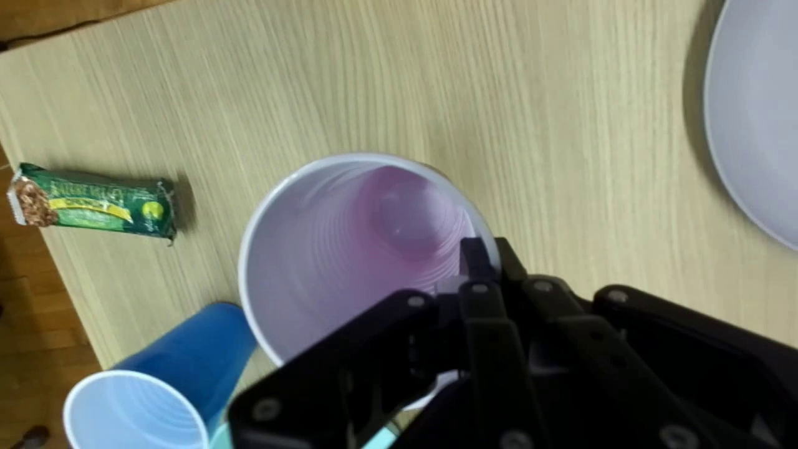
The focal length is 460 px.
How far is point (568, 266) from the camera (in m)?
0.34
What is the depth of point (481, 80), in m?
0.31
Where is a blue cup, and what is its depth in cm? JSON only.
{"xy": [171, 368], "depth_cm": 29.0}
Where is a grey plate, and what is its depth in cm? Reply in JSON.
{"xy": [760, 124], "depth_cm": 29.6}
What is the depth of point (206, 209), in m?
0.36
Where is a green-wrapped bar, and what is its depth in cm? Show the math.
Pixel: (93, 201)
Edge pixels: (8, 190), (176, 212)
Apparent size = sqrt((176 - 8)^2 + (212 - 190)^2) = 169 px
Actual size: about 12.8 cm
Depth = focal length * actual size / apparent size = 460 * 12.8 / 169 = 34.8 cm
